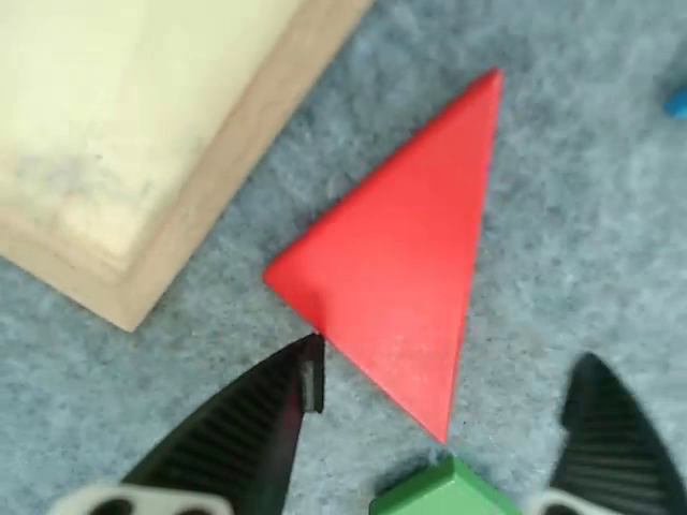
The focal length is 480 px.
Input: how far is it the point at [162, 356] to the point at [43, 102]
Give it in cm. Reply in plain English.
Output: Looks like 7.0 cm.
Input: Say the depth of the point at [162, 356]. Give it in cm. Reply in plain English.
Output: The depth is 13.6 cm.
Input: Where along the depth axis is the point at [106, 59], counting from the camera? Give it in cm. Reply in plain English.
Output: 9.9 cm or so.
